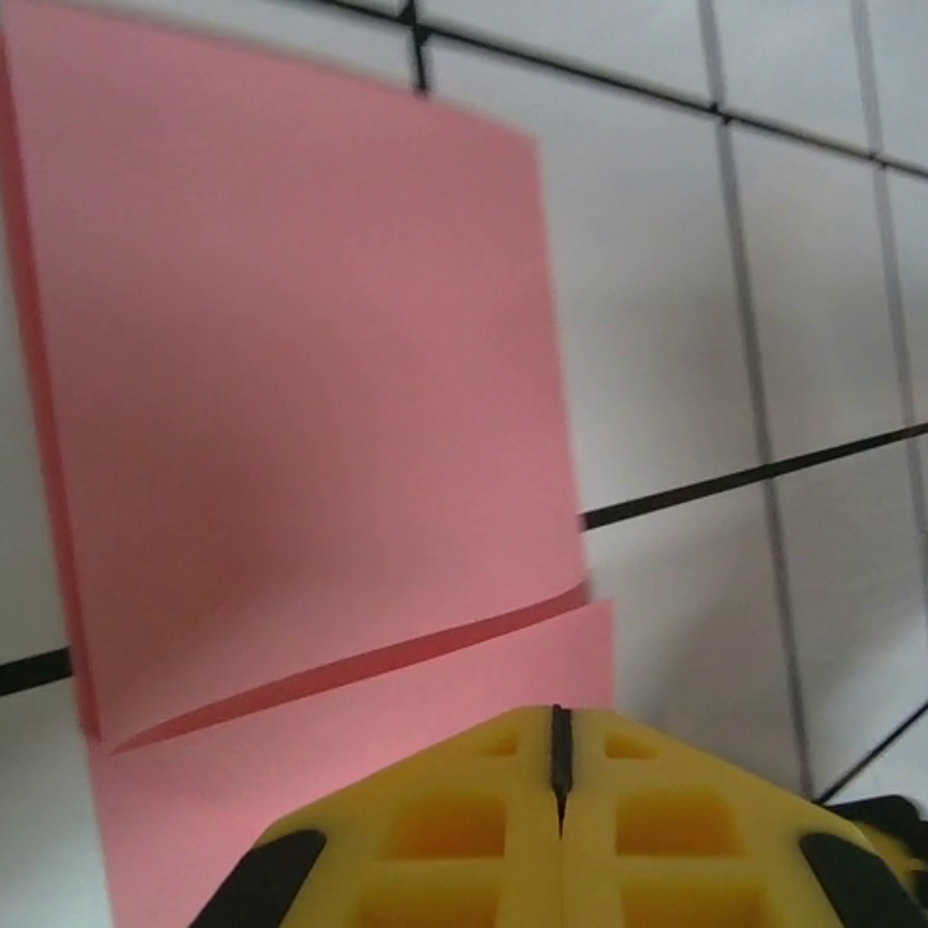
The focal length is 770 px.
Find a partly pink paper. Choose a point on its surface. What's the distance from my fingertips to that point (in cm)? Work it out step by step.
Where the fingertips would meet: at (562, 747), depth ≈ 9.4 cm
Partly pink paper: at (298, 327), depth ≈ 12.5 cm
Forward = object depth - fingertip depth = 12.5 - 9.4 = 3.1 cm
Right of the fingertips ≈ -4.3 cm
Down from the fingertips ≈ -5.7 cm
Straight-line distance = sqrt(forward^2 + right^2 + down^2) = sqrt(3.1^2 + (-4.3)^2 + (-5.7)^2) = 7.8 cm
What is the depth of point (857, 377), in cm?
25.6
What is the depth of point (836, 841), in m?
0.06
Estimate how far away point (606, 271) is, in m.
0.17
